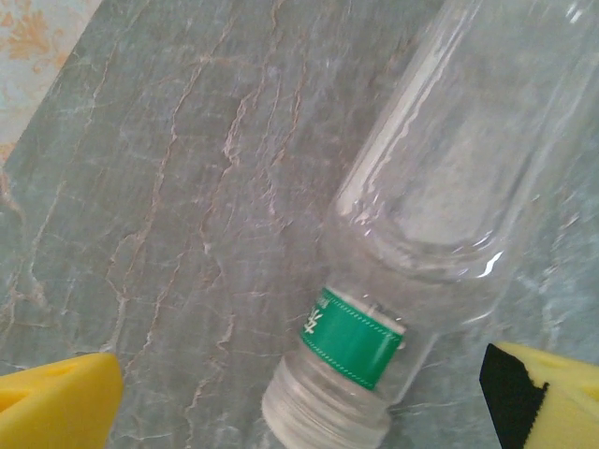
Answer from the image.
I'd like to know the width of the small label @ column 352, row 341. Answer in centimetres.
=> 1.9 centimetres
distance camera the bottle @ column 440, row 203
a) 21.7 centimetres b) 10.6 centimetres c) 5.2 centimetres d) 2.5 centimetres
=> b
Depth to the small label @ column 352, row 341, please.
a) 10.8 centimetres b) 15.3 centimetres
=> a
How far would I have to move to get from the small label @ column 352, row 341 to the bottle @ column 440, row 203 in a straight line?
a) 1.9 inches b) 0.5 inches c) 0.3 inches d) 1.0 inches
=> a
